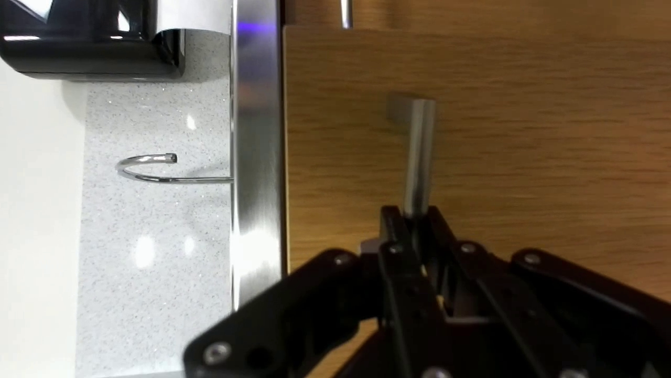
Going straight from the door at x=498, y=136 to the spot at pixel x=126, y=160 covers 30.6 inches.
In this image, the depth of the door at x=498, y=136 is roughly 8.0 inches.
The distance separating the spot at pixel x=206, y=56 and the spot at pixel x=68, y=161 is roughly 17.3 inches.
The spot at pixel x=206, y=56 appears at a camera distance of 41.1 inches.
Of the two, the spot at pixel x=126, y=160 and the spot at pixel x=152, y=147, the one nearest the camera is the spot at pixel x=126, y=160.
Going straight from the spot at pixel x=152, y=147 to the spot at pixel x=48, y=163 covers 9.5 inches.
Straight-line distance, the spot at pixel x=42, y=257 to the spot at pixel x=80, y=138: 12.0 inches.
